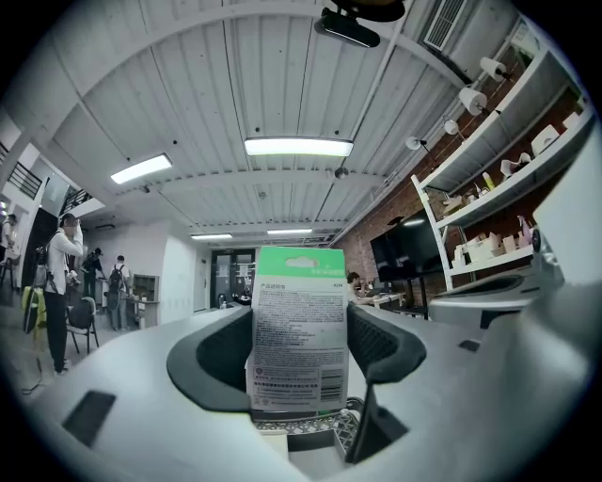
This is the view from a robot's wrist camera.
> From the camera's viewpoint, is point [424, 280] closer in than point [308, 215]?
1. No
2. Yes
2. Yes
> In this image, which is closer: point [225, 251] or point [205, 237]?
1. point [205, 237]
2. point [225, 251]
1. point [205, 237]
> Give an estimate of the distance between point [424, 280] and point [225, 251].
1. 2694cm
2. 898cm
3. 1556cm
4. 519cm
4. 519cm
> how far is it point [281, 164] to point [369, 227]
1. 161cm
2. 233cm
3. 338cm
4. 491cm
2. 233cm
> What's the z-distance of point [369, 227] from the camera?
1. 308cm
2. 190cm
1. 308cm
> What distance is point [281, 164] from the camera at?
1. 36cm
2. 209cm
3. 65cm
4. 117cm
2. 209cm
